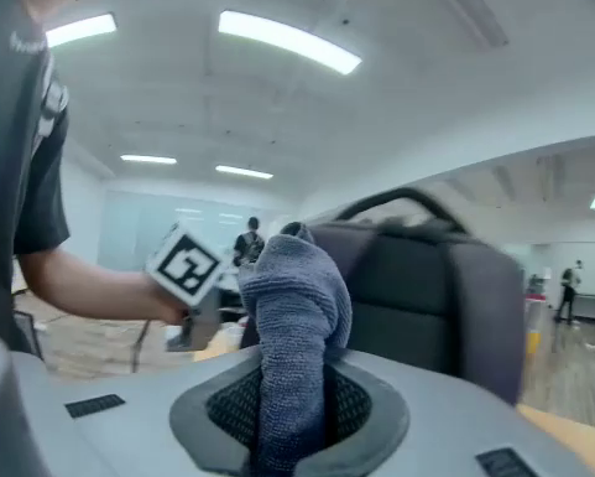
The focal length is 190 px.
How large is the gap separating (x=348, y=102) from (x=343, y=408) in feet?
11.371

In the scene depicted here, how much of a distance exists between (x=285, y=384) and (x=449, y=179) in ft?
8.113

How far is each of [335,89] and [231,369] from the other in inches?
130.79

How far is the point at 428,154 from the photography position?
1.928 m

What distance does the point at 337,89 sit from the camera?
2400 millimetres

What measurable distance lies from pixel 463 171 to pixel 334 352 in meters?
2.399

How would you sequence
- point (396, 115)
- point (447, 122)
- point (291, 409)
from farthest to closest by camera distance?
point (396, 115) → point (447, 122) → point (291, 409)

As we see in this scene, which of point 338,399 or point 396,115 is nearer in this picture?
point 338,399

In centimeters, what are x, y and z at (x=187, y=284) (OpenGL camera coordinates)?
(-11.4, -4.6, -17.3)

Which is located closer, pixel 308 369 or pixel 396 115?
pixel 308 369

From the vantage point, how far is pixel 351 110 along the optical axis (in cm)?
275.2

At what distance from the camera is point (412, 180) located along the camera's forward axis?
216.6cm

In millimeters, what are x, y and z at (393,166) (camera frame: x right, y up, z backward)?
(1372, 1037, -2445)

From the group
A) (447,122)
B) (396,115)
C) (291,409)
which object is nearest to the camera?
(291,409)

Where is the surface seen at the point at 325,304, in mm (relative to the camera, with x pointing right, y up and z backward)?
(14, -31, -85)

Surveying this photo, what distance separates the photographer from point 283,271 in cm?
8.5

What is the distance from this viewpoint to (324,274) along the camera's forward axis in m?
0.092

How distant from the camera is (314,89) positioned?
245.9 centimetres

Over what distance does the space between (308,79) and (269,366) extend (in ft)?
10.671

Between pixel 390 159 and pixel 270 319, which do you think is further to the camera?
pixel 390 159

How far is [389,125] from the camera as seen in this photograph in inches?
96.35

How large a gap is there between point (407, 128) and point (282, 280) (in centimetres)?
299.4

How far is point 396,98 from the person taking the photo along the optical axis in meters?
2.227
